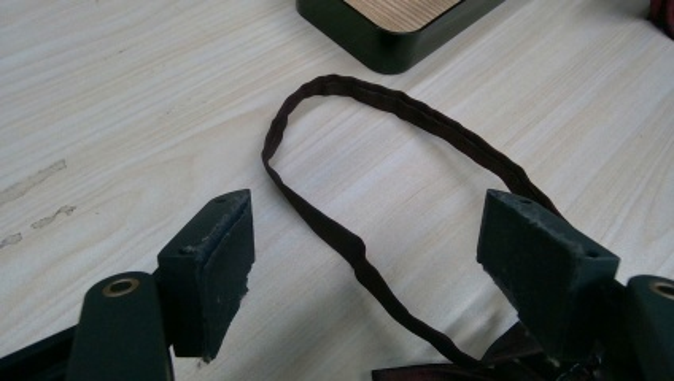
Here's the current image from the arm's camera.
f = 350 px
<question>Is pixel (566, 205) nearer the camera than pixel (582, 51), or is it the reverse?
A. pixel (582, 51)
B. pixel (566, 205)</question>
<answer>B</answer>
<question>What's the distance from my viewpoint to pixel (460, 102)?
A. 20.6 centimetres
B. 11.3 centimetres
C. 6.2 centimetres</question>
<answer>A</answer>
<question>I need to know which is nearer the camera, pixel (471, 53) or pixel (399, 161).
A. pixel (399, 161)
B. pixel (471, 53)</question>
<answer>A</answer>
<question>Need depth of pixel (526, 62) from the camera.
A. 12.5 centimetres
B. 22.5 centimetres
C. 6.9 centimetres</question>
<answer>B</answer>
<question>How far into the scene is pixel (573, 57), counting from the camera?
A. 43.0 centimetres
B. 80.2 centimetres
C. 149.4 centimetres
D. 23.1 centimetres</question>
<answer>D</answer>
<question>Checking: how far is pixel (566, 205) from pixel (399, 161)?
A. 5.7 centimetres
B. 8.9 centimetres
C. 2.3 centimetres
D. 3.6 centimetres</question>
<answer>B</answer>
